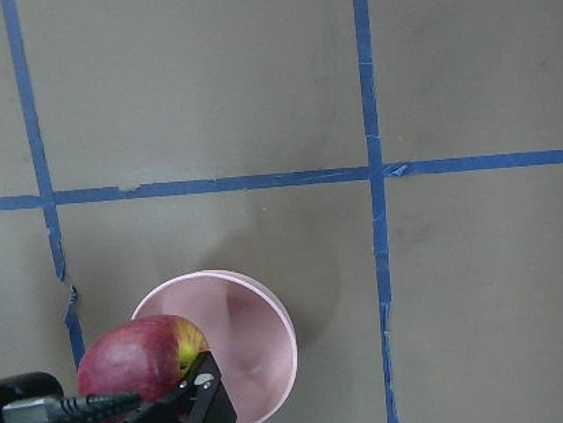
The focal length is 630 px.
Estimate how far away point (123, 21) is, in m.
0.436
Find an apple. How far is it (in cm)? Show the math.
Position in the image: (143, 358)
Edge pixels: (88, 349), (191, 362)
Apparent size = sqrt((191 - 88)^2 + (362 - 349)^2) = 104 px
Physical size: about 5.6 cm
Depth = focal length * physical size / apparent size = 630 * 5.6 / 104 = 33.9 cm
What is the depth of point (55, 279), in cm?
48.2
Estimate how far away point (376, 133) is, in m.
0.455
